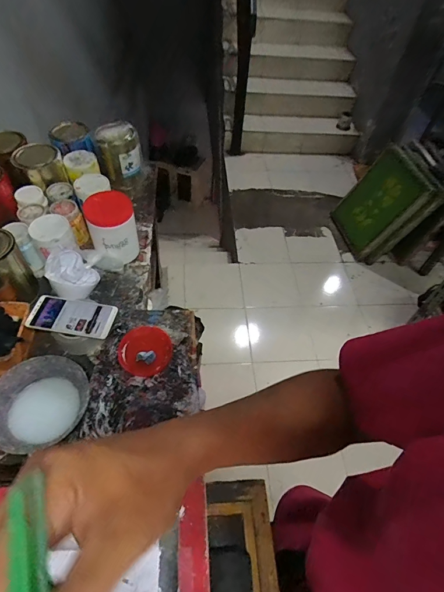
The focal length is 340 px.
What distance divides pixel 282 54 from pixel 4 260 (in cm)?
232.5

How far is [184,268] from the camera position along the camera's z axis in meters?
1.805

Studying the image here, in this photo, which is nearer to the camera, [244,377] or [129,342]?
[129,342]

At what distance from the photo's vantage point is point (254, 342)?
1.808 meters

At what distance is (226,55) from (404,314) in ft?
7.004

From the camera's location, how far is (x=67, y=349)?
0.680m

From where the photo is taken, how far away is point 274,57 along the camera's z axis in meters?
2.296

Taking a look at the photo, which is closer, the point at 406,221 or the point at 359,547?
the point at 359,547

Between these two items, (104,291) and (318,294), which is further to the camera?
(318,294)

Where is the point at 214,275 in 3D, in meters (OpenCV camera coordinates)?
(-0.043, -0.113, 1.873)

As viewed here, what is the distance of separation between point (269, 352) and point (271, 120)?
177.8 centimetres

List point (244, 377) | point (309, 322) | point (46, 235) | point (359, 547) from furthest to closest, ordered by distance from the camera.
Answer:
point (309, 322) → point (244, 377) → point (46, 235) → point (359, 547)

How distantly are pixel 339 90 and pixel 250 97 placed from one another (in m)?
0.580

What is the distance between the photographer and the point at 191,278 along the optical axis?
179.9cm

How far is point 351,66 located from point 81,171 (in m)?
2.024

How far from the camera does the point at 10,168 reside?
879 millimetres

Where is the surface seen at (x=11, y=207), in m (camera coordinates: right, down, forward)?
(-0.487, -0.204, 0.796)

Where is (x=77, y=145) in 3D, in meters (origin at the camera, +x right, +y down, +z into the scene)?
(-0.385, -0.399, 0.916)

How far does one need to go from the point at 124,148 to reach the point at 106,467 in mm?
900

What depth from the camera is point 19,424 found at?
56.7cm

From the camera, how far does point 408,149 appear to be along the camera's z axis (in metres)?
1.626

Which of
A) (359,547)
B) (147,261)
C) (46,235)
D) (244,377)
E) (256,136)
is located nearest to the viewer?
(359,547)

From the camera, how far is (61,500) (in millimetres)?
155
